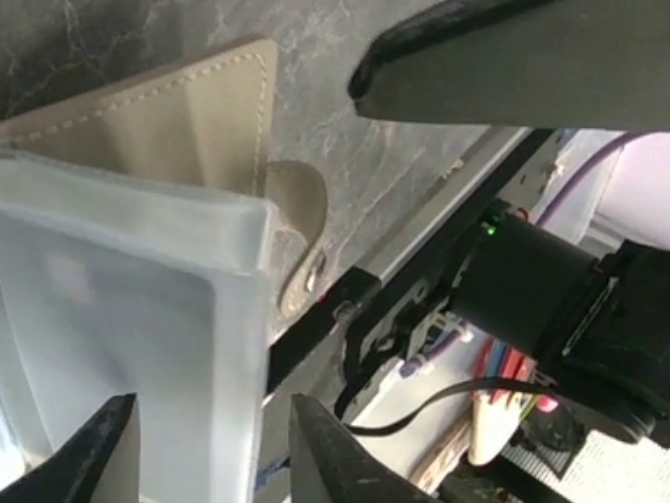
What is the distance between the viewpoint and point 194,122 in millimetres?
176

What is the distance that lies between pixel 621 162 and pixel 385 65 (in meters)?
0.64

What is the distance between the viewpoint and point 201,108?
0.578 feet

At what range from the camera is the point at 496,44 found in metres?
0.11

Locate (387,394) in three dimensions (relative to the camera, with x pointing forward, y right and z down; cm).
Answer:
(46.7, 3.0, 8.7)

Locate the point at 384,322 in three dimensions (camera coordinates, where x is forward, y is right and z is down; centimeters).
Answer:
(37.1, 2.2, 3.5)

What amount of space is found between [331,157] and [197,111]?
91mm

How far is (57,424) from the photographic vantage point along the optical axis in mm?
167

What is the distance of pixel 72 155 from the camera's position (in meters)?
0.15

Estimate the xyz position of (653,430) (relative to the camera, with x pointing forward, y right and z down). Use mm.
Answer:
(366, 143, 82)

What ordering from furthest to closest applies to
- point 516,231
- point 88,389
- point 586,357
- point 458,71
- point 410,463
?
point 410,463 > point 516,231 > point 586,357 > point 88,389 > point 458,71

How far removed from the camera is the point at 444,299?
1.364ft

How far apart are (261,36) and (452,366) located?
424 mm

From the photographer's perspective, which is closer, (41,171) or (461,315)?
(41,171)

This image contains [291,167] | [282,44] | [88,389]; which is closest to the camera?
[88,389]

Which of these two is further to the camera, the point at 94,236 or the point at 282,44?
the point at 282,44

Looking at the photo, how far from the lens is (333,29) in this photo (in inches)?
8.79

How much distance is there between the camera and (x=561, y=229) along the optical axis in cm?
64.6

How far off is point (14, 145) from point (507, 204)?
0.33 m

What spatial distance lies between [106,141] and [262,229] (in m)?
0.05

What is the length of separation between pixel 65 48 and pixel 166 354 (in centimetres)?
6.2

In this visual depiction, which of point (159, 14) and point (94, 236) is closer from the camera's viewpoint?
point (94, 236)

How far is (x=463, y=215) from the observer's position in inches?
15.85
